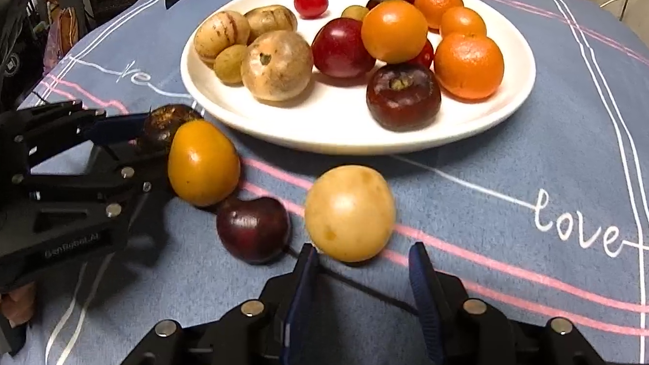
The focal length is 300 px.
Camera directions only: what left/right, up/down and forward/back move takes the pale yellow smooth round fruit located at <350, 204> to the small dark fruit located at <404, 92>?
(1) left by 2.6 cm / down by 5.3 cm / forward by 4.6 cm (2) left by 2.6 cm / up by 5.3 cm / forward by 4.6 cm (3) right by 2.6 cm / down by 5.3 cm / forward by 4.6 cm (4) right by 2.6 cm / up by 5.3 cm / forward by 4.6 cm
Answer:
4
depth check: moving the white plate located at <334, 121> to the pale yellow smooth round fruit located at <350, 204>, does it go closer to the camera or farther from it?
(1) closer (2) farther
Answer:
1
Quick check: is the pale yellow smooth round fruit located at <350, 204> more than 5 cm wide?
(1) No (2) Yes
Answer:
1
